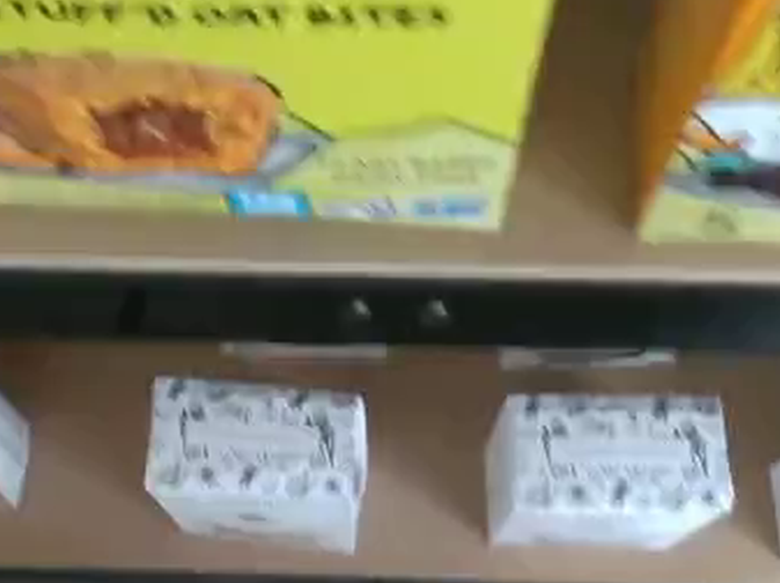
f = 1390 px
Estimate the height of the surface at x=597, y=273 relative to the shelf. 0.0 inches.
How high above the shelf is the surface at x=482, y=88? 2.7 inches.
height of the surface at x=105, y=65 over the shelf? 3.0 inches.
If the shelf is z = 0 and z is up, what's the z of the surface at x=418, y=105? 2.5 inches.
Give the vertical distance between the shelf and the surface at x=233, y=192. 0.8 inches.
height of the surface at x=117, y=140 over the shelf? 1.7 inches.
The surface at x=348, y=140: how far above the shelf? 1.9 inches.
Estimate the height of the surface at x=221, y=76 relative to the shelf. 2.9 inches.
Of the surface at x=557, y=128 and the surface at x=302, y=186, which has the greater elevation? The surface at x=302, y=186.
